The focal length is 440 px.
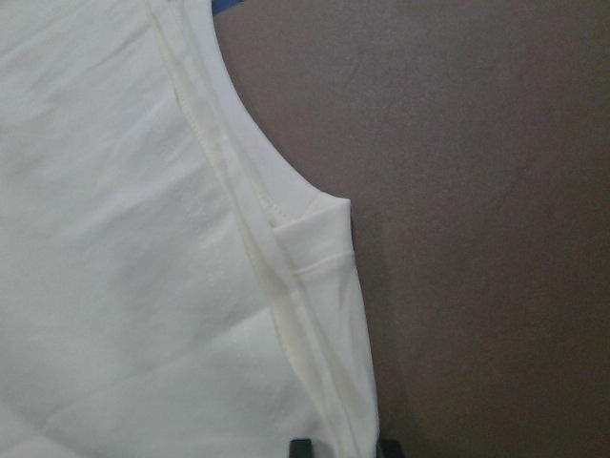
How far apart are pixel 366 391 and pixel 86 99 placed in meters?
0.20

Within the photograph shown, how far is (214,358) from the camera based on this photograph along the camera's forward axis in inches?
6.85

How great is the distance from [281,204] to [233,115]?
5.4 cm

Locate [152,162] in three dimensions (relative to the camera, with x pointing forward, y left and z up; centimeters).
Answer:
(21.0, 7.4, 3.1)

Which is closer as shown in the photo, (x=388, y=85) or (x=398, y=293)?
(x=398, y=293)

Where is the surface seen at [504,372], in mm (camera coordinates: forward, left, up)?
(155, -70, -51)

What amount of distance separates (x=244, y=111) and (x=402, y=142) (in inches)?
3.01

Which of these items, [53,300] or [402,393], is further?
[53,300]

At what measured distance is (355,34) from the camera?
215 millimetres

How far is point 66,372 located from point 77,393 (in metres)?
0.01

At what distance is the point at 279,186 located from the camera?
0.19 metres

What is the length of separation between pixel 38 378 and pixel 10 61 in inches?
7.20

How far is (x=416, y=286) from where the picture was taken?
0.17 meters

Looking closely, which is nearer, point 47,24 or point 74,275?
point 74,275

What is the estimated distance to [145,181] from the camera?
20.8 cm

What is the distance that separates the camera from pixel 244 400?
167 millimetres

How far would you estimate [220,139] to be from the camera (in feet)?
0.68

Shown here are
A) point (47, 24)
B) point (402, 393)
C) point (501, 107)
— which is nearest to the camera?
point (402, 393)

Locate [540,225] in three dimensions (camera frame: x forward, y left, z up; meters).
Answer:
(0.169, -0.090, 0.001)

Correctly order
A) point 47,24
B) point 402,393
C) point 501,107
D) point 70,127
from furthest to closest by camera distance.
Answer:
1. point 47,24
2. point 70,127
3. point 501,107
4. point 402,393

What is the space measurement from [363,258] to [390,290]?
1.7cm

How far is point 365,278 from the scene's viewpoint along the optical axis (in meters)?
0.18

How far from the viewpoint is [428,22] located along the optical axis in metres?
0.21
